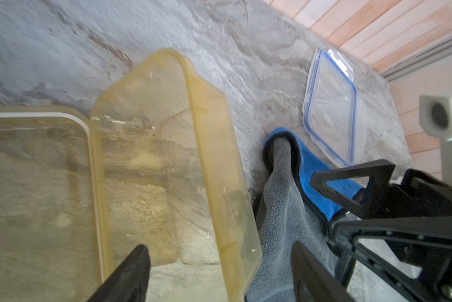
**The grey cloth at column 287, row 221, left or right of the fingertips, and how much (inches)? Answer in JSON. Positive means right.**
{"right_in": 3.1}

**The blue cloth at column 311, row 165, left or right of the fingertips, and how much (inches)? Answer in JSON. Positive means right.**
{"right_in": 4.9}

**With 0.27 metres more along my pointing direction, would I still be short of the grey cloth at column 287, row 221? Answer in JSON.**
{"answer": false}

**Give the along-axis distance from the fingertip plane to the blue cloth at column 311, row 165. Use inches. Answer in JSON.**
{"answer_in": 6.6}

